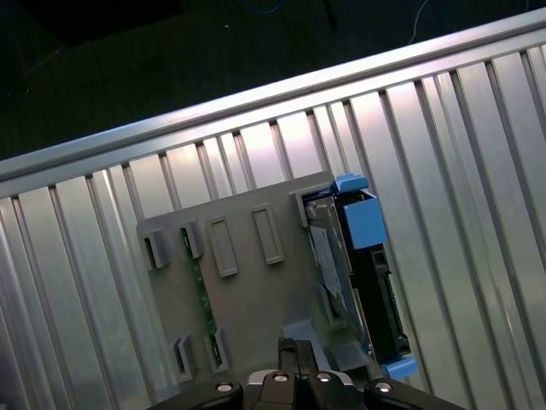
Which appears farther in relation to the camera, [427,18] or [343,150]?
[427,18]

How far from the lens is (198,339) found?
0.337m

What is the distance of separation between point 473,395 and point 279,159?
0.320 m

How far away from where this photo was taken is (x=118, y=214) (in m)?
0.345

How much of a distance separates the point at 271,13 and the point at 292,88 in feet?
3.293

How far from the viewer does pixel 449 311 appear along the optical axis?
1.149ft

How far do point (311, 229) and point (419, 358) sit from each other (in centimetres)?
18.6

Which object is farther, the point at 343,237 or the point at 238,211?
the point at 238,211

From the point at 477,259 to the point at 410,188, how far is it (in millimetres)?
103

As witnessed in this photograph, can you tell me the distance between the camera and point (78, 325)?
13.42 inches

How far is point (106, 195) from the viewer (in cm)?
34.5

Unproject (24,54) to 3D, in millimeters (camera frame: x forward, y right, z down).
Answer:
(1162, -868, -539)

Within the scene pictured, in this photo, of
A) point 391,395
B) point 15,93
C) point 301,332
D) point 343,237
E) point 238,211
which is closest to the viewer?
point 391,395

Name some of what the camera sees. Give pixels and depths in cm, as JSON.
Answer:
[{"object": "disk", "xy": [358, 272], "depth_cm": 19.6}, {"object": "stand", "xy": [248, 299], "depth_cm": 33.7}]

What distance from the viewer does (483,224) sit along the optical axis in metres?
0.352

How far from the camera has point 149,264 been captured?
1.036ft

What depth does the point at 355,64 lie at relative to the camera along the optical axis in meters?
0.352

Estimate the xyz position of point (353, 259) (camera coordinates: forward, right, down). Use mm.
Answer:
(195, 46, 29)
